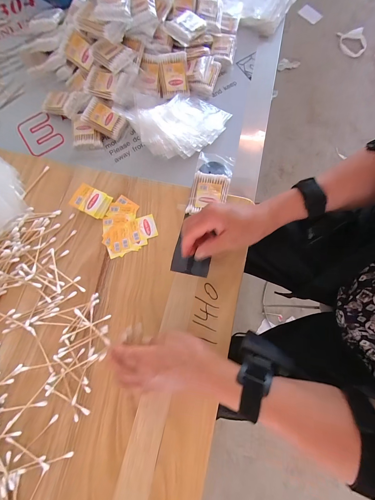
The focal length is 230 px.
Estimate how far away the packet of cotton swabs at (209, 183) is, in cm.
37.9
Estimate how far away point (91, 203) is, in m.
0.36
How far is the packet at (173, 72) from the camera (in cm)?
46.2
